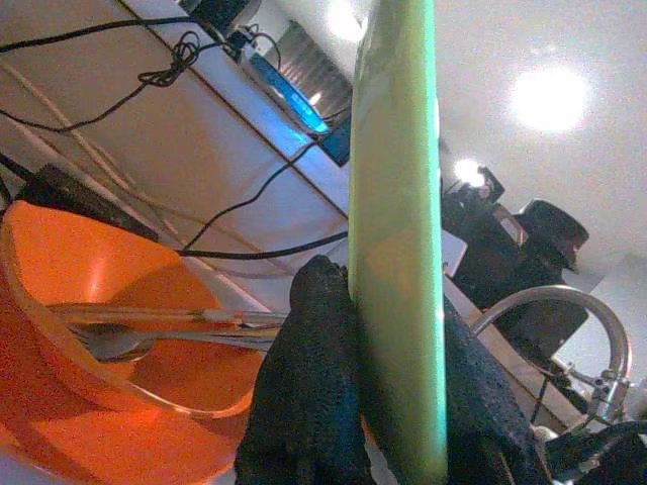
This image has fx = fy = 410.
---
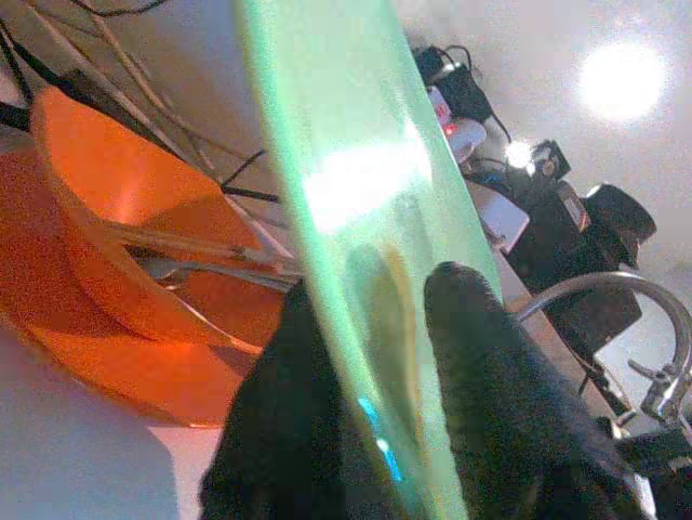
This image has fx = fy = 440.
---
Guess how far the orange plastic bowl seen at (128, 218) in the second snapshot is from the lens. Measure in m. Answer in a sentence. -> The distance between the lens and the orange plastic bowl seen at (128, 218) in the second snapshot is 0.285 m.
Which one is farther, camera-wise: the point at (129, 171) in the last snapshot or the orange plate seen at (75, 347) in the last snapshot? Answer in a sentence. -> Seen from the camera, of the point at (129, 171) in the last snapshot and the orange plate seen at (75, 347) in the last snapshot the further one is the point at (129, 171) in the last snapshot.
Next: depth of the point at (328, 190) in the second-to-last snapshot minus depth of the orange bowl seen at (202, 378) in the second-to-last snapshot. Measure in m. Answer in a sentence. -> The extra depth of the point at (328, 190) in the second-to-last snapshot over the orange bowl seen at (202, 378) in the second-to-last snapshot is 0.187 m.
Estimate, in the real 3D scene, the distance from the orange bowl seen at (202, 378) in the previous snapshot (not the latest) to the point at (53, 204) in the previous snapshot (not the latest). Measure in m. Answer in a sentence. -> Between the orange bowl seen at (202, 378) in the previous snapshot (not the latest) and the point at (53, 204) in the previous snapshot (not the latest), the distance is 0.228 m.
